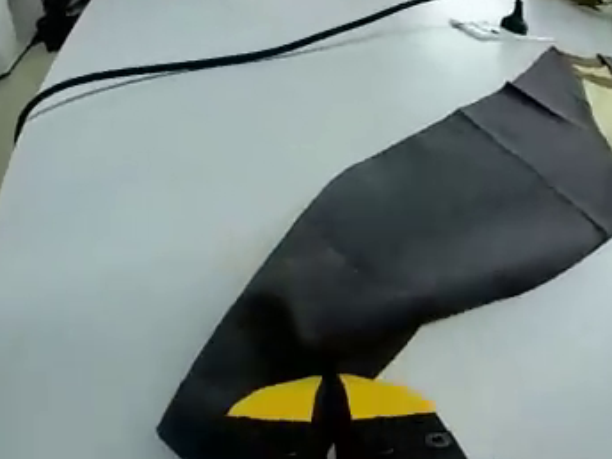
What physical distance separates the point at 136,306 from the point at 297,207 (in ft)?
0.28

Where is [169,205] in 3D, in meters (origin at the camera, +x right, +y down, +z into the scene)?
(-0.068, -0.011, 0.177)

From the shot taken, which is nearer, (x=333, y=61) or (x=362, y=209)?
(x=362, y=209)

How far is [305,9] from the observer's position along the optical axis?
1.207 ft

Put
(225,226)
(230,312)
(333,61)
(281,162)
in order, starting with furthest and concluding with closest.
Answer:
(333,61) > (281,162) > (225,226) > (230,312)

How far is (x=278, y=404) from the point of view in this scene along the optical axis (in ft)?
0.31

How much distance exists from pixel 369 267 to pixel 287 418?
7.9cm

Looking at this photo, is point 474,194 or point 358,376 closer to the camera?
point 358,376

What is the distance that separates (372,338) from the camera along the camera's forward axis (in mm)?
132

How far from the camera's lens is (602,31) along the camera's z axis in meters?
0.48

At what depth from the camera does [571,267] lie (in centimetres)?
15.2

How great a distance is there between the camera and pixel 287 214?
0.572 ft

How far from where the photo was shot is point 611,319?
0.13m

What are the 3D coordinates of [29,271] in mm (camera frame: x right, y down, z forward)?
(-139, 23, 150)

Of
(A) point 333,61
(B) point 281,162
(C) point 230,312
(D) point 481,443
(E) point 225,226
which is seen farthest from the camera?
(A) point 333,61

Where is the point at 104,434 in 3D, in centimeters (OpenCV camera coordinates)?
(-7.5, 7.5, 10.7)

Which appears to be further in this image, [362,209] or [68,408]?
[362,209]

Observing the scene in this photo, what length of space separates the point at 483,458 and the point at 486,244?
97 mm

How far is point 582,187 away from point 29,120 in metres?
0.41

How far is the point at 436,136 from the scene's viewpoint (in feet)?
0.70

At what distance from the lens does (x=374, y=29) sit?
1.078 ft

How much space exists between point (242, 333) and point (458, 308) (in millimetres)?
85

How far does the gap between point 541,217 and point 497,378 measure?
9.6 cm
